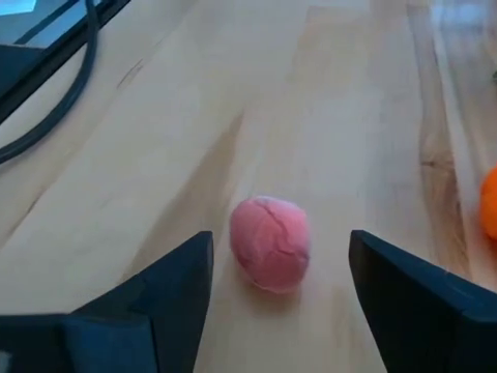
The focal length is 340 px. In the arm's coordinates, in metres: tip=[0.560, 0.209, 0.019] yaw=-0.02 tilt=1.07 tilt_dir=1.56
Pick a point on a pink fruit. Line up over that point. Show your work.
Pink fruit: at (271, 241)
Going straight down, the gripper lands at: (283, 257)
Error right in the image ≈ -0.003 m
Error up in the image ≈ 0.005 m
Image right, in the arm's axes = (cos(yaw), sin(yaw)) = (cos(-0.02), sin(-0.02)) = (1.000, -0.020)
Image up, in the arm's axes = (-sin(yaw), cos(yaw)) = (0.020, 1.000)
Move = error right · image right + error up · image up = -0.003 · (1.000, -0.020) + 0.005 · (0.020, 1.000) = (-0.003, 0.005) m
Goal = tip + move = (0.560, 0.209) + (-0.003, 0.005) = (0.557, 0.214) m
Length of the move = √((-0.003)² + 0.005²) = 0.006 m
Lined up before the move (within 0.02 m)? 0.006 < 0.02, so yes
